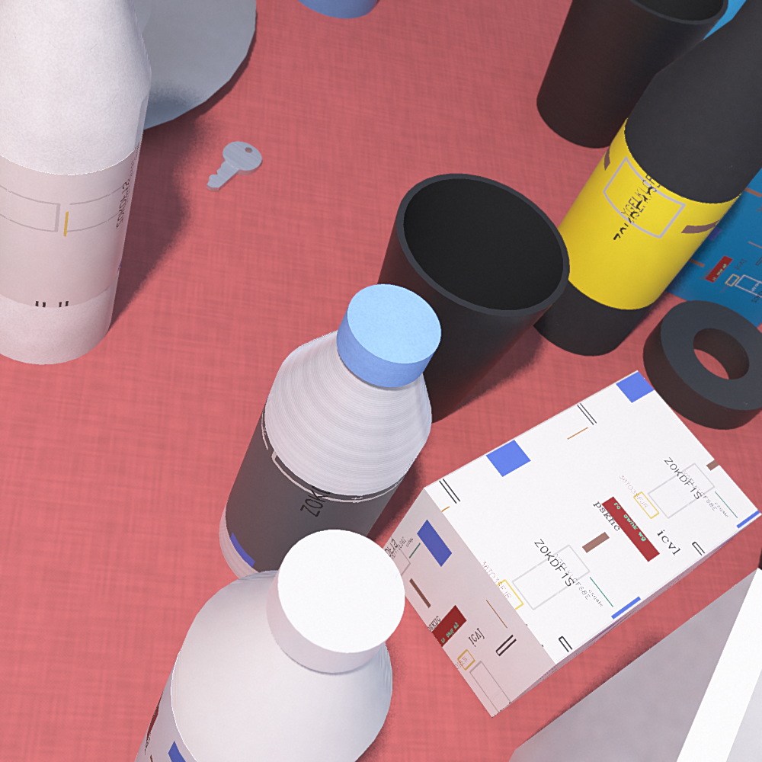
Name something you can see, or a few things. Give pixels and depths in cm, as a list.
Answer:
- key [235, 164]: 55.8 cm
- cup [477, 266]: 49.2 cm

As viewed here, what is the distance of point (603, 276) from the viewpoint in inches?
20.29

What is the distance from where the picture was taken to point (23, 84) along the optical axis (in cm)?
34.9

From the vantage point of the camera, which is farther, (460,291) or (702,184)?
(460,291)

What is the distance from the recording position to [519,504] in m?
0.420

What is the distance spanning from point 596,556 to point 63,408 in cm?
22.3

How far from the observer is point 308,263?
0.540 m

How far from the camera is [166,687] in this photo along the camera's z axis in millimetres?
311

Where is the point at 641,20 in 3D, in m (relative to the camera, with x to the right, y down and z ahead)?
(0.135, -0.188, 0.573)

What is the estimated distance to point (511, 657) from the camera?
1.339 ft

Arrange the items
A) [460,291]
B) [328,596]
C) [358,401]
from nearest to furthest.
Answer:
[328,596] → [358,401] → [460,291]

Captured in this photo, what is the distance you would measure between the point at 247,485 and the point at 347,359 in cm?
8.6

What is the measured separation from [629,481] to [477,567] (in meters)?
0.080

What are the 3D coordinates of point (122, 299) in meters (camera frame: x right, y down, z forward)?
(-0.116, -0.037, 0.496)

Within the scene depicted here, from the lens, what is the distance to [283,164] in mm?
574

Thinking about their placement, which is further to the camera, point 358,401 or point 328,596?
point 358,401

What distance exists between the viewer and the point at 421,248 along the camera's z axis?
484 mm
